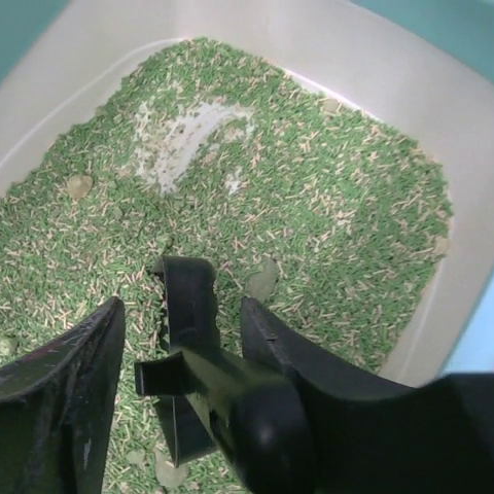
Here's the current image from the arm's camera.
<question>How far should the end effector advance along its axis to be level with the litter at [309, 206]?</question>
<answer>13.2cm</answer>
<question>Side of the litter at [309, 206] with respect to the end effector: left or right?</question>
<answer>Right</answer>
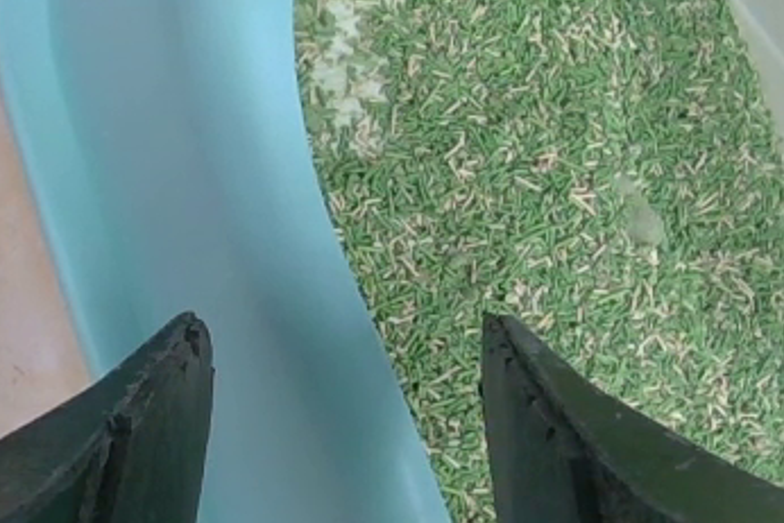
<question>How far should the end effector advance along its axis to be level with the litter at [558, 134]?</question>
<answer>17.2cm</answer>
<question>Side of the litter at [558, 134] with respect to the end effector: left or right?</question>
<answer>Right</answer>
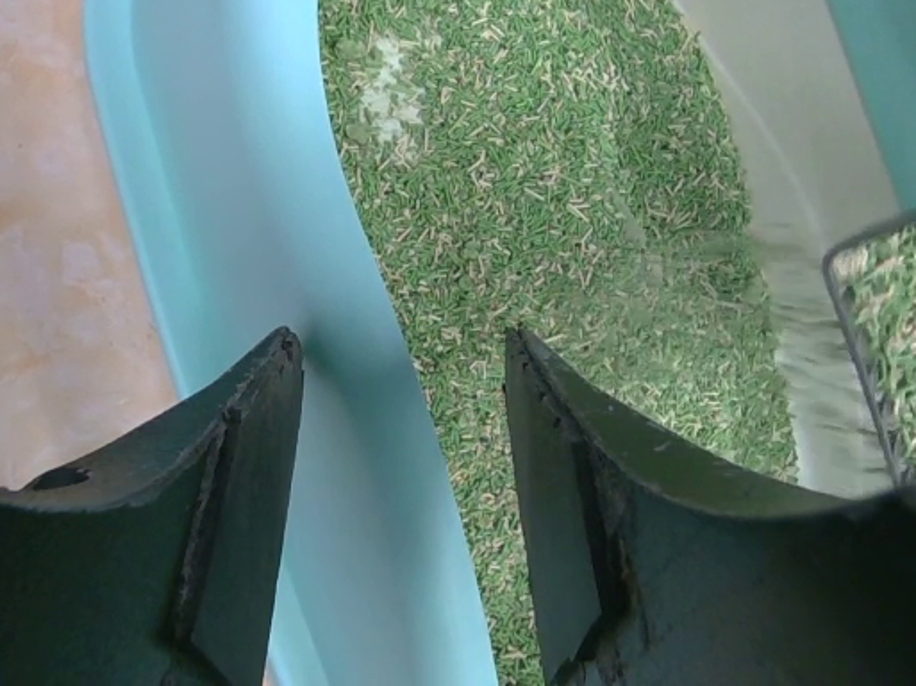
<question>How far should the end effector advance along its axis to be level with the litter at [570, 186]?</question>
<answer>16.6cm</answer>
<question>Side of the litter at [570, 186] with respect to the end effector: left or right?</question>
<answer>Right</answer>
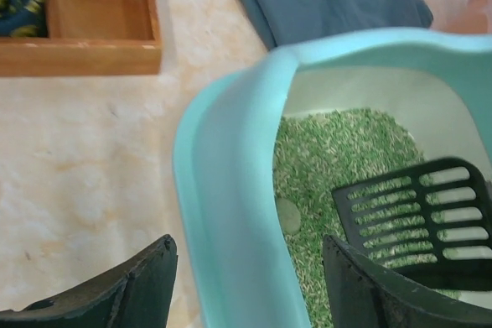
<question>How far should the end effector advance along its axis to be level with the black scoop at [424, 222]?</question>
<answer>6.6cm</answer>
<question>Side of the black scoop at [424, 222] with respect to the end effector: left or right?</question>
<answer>Right</answer>
